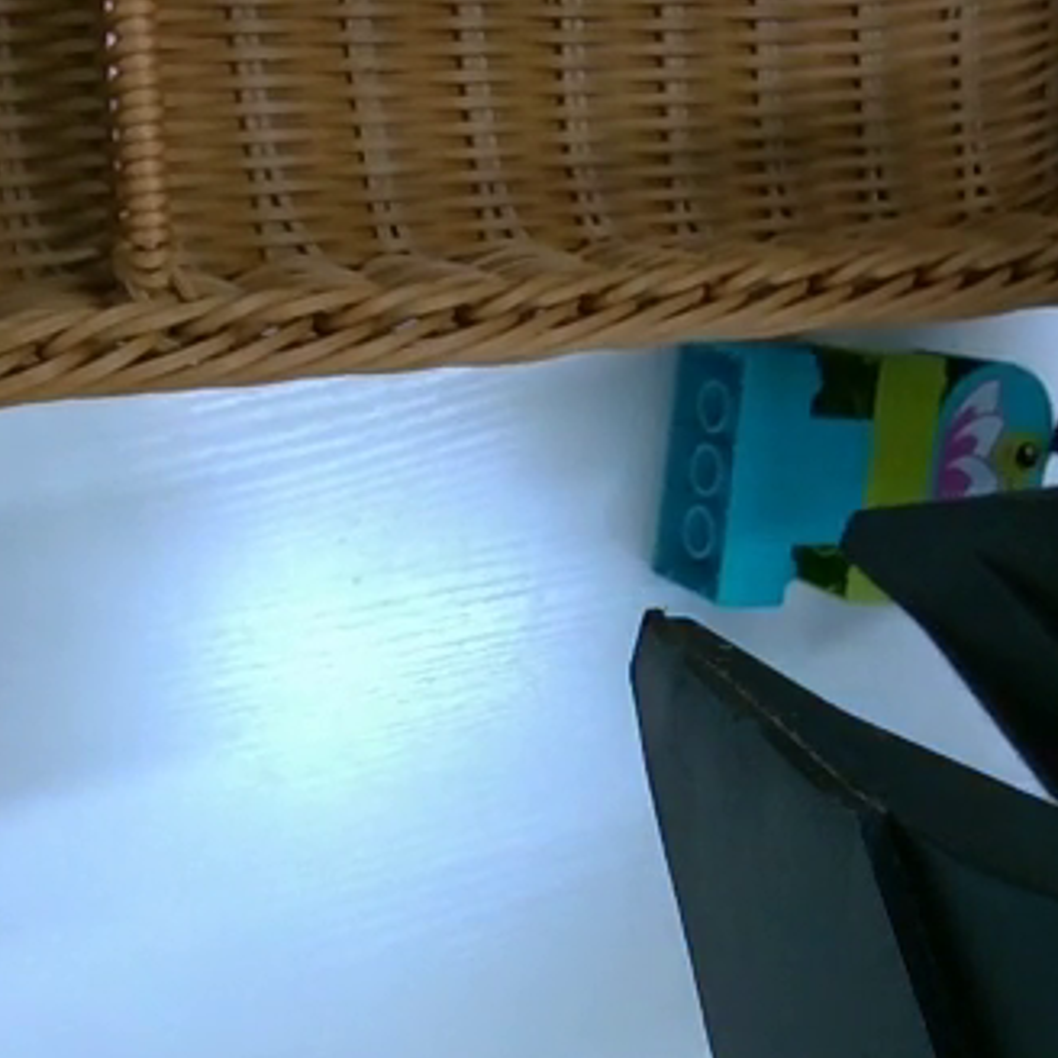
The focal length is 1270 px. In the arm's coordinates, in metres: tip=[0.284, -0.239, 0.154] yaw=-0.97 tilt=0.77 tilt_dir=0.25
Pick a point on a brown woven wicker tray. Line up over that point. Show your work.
Brown woven wicker tray: pixel (385, 56)
Going straight down, the gripper lands at: (120, 471)
Offset right in the picture ≈ 0.061 m
Offset up in the picture ≈ 0.092 m
Picture right, in the arm's axes = (cos(yaw), sin(yaw)) = (cos(-0.97), sin(-0.97)) = (0.565, -0.825)
Picture up, in the arm's axes = (-sin(yaw), cos(yaw)) = (0.825, 0.565)
Move = offset right × picture right + offset up × picture up = 0.061 × (0.565, -0.825) + 0.092 × (0.825, 0.565) = (0.110, 0.002) m
New position = tip + move = (0.284, -0.239) + (0.110, 0.002) = (0.394, -0.237) m
Distance to move = √(0.110² + 0.002²) = 0.110 m
Lined up already (within 0.02 m)? 0.110 ≥ 0.02, so no
